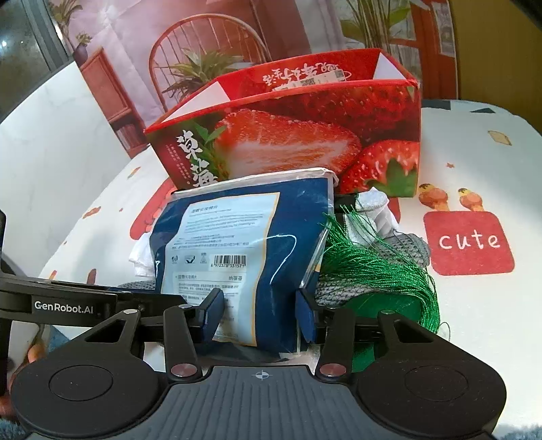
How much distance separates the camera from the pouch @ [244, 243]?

160 mm

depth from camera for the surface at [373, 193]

176 mm

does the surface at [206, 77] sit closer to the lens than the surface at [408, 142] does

nope

